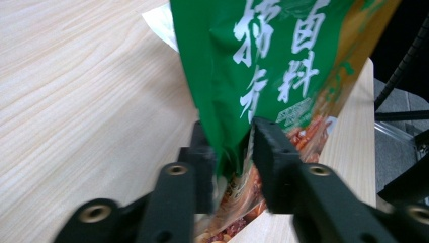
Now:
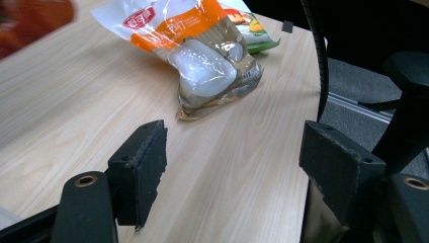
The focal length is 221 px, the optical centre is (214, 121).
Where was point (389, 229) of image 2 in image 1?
on the gripper
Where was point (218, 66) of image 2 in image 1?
hidden
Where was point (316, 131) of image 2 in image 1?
on the gripper
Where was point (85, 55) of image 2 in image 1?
[122, 60]
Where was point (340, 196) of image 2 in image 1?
on the gripper
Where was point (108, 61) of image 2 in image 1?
[150, 72]
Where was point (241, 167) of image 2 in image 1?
hidden
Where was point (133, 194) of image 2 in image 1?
on the gripper
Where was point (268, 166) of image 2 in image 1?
hidden
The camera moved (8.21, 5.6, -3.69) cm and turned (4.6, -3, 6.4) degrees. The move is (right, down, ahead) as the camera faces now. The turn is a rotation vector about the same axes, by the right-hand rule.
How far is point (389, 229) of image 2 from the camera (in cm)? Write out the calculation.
In image 1: it moves with the camera, so can't triangulate
Depth ~ 6.1 cm
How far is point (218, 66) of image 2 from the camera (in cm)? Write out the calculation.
In image 1: hidden, so can't triangulate
Depth ~ 27.3 cm
